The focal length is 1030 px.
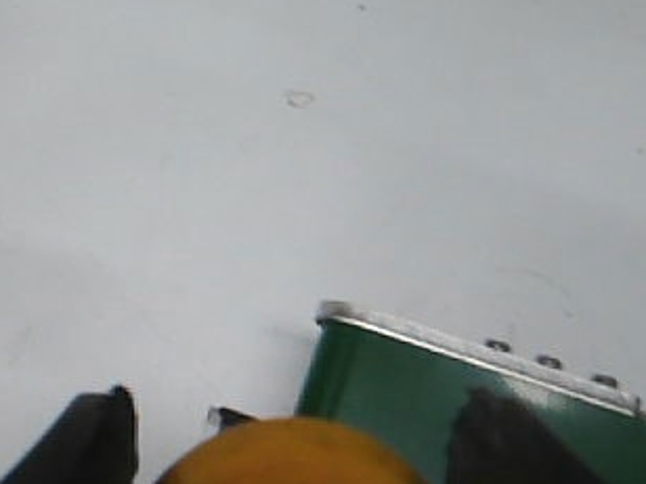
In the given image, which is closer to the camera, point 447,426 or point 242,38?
point 447,426

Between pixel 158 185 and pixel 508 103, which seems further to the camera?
pixel 508 103

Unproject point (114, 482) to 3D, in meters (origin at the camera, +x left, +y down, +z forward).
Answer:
(0.024, 0.028, 0.119)

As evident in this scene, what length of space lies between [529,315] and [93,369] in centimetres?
13.9

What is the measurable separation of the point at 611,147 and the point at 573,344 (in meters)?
0.07

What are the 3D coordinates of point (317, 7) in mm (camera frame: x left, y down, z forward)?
(2, -81, 353)

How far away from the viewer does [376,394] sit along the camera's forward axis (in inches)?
9.90

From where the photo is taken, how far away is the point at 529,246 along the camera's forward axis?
0.34m

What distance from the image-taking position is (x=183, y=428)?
31.1 centimetres

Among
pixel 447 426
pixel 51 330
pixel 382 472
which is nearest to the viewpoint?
pixel 382 472

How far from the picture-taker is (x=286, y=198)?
13.15 inches

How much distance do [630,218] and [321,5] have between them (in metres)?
0.13

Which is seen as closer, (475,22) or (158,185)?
(158,185)

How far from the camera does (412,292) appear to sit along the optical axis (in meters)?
0.33

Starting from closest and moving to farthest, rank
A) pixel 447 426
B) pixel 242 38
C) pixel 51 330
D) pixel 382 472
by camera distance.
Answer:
pixel 382 472, pixel 447 426, pixel 51 330, pixel 242 38

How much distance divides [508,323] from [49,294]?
0.14m

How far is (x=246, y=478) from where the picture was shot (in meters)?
0.12

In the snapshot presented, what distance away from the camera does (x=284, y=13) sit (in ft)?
1.15

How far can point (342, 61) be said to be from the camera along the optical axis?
34.9 cm

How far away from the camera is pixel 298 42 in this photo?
349 millimetres

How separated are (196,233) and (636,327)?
0.475ft

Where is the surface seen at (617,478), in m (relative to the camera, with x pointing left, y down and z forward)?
(-0.071, 0.057, 0.253)

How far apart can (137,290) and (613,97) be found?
17.4 cm
